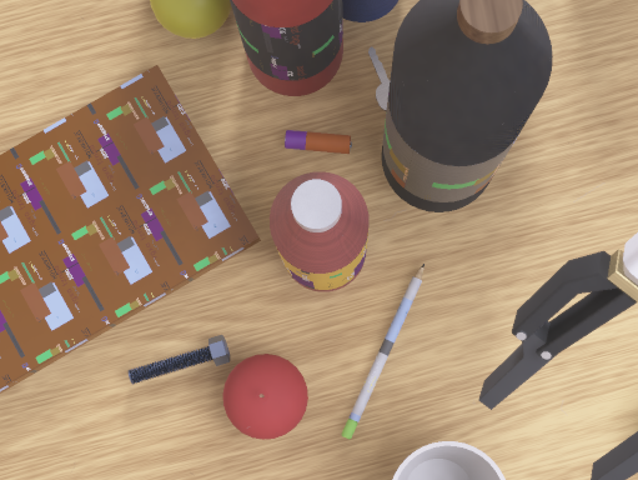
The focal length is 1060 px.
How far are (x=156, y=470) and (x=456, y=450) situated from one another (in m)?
0.227

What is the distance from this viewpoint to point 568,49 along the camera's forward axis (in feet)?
2.722

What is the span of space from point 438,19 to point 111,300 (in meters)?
0.361

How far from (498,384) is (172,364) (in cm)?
33.6

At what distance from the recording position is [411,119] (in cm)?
60.9

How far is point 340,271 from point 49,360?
0.239 m

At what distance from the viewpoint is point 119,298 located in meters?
0.792

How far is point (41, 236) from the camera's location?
2.630 feet

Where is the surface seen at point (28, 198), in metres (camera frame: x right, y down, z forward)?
(-0.221, -0.032, 0.807)

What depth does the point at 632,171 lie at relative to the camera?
0.813 metres

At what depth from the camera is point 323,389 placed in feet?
2.604

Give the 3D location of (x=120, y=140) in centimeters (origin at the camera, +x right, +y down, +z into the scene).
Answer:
(-15.1, -7.6, 81.2)

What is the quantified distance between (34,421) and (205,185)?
0.219m

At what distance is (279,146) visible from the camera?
824 mm

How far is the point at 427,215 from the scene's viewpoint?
0.812 meters

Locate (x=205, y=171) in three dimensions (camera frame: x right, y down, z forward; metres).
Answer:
(-0.086, -0.052, 0.806)

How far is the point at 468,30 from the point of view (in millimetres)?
519
